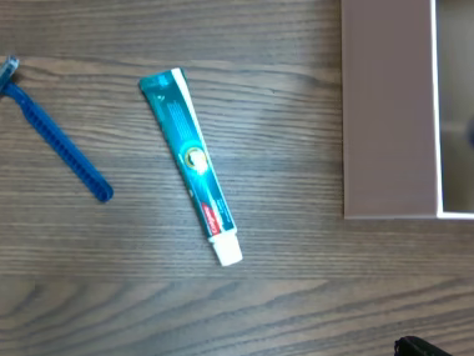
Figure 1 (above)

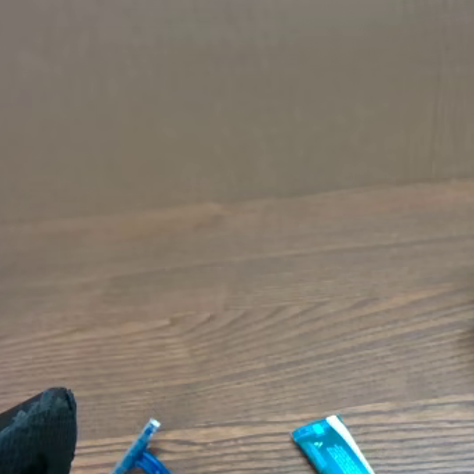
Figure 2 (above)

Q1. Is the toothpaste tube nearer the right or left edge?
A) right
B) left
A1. A)

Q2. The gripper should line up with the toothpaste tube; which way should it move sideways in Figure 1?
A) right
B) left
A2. B)

